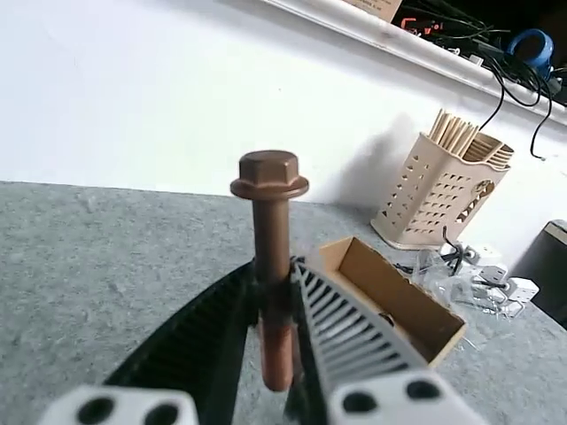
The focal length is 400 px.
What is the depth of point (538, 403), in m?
0.403
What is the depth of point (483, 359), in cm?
43.2
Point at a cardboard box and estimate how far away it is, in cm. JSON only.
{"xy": [353, 265], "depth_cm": 45.5}
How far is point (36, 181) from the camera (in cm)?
40.7
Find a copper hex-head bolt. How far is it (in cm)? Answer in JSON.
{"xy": [270, 181], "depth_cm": 10.4}
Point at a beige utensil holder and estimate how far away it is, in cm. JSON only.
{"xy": [439, 190], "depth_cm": 54.1}
